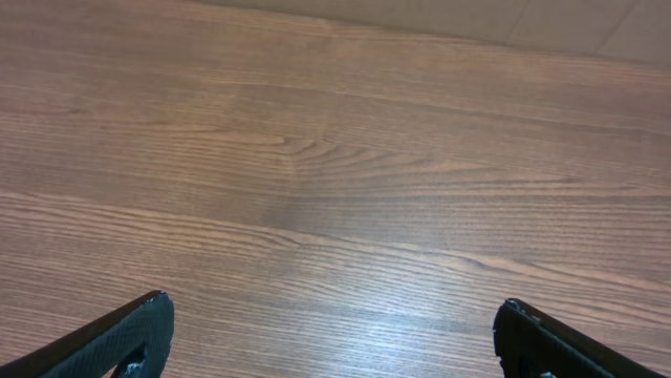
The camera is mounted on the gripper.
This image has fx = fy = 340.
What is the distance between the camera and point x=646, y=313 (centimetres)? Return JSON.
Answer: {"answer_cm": 34.3}
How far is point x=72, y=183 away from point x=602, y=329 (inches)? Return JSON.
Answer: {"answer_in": 22.4}
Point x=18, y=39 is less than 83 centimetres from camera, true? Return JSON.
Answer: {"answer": true}
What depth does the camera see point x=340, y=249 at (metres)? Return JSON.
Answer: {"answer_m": 0.353}
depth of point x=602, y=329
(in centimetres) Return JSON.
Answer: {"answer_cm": 33.1}
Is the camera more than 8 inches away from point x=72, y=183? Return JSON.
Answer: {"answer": true}
